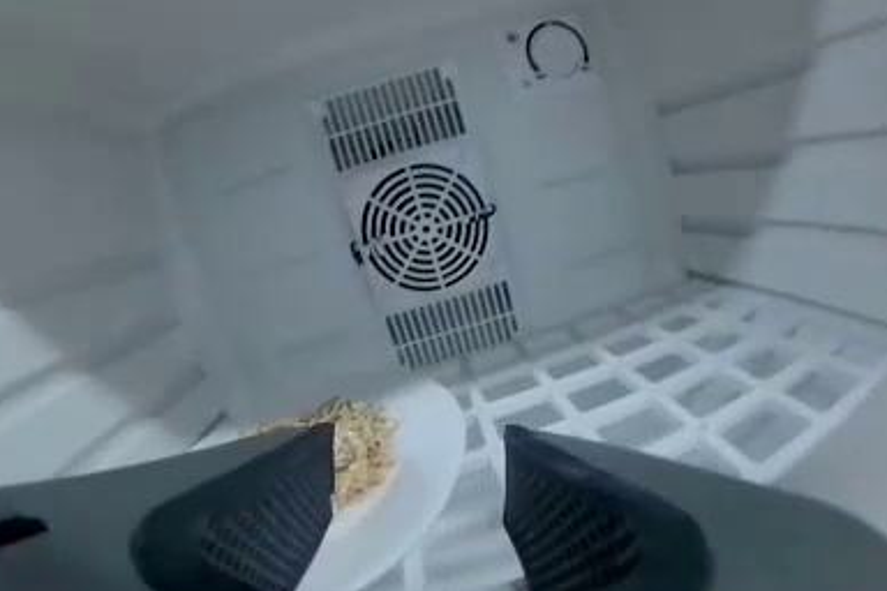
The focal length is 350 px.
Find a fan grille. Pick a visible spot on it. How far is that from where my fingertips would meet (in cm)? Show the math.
Where the fingertips would meet: at (400, 420), depth ≈ 10.7 cm
Fan grille: at (426, 220), depth ≈ 21.8 cm
Forward = object depth - fingertip depth = 21.8 - 10.7 = 11.1 cm
Right of the fingertips ≈ 0.9 cm
Down from the fingertips ≈ -7.6 cm
Distance = √(forward² + right² + down²) = √(11.1² + 0.9² + (-7.6)²) = 13.5 cm
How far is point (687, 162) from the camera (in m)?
0.187
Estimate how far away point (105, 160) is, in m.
0.167
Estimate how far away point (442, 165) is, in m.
0.217
